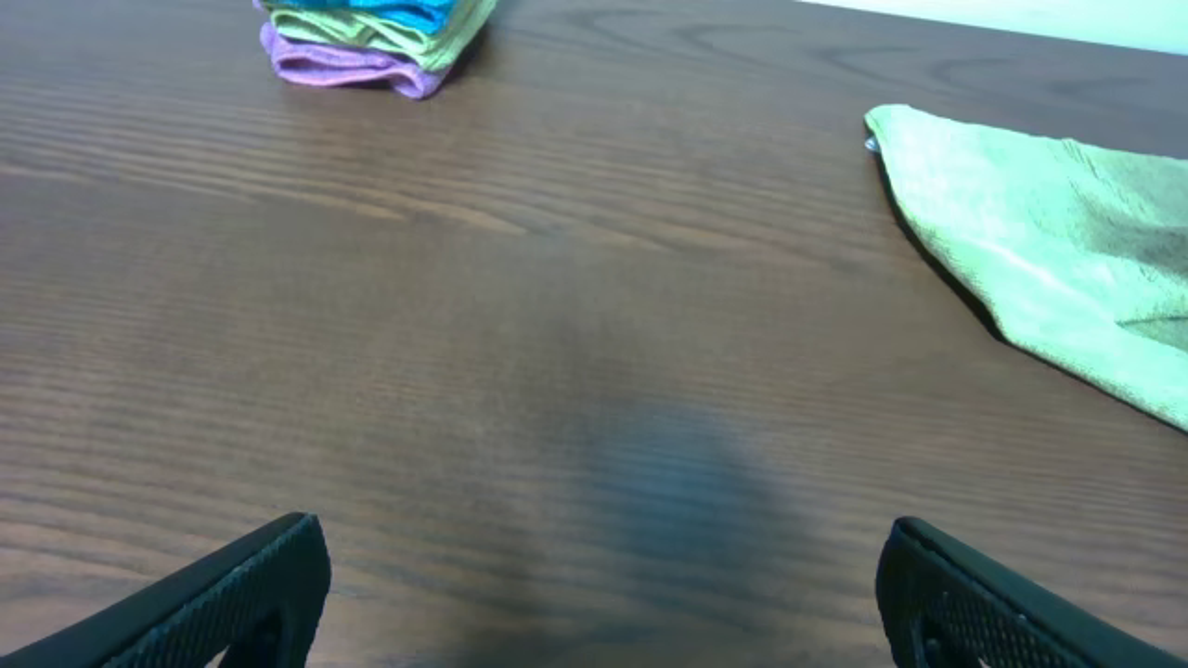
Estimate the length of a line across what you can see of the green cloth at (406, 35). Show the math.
True size ≈ 11.1 cm
Edges: (285, 36), (476, 35)
Apparent size = sqrt((476 - 285)^2 + (36 - 35)^2) = 191 px
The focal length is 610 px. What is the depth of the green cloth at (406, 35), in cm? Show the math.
Depth = focal length * true size / apparent size = 610 * 11.1 / 191 = 35.5 cm
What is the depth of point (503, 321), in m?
0.269
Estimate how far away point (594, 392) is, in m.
0.251
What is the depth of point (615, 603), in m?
0.199
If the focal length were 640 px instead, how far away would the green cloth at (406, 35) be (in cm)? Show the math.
Depth = focal length * true size / apparent size = 640 * 11.1 / 191 = 37.2 cm
